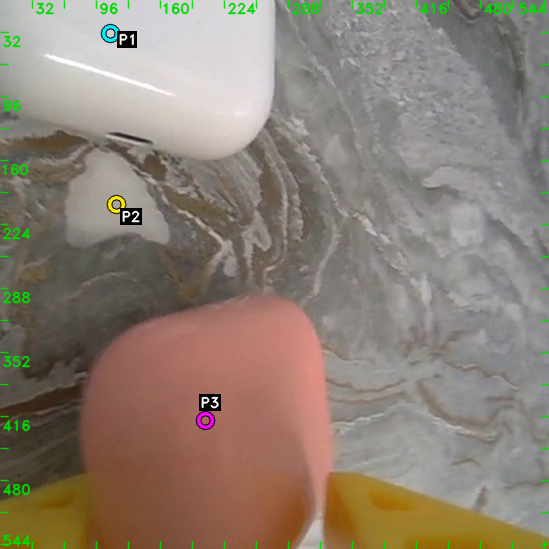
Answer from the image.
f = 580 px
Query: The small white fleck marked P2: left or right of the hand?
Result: left
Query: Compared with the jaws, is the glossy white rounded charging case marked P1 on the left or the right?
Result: left
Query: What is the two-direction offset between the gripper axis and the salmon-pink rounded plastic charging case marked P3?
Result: left 0.001m and up 0.021m
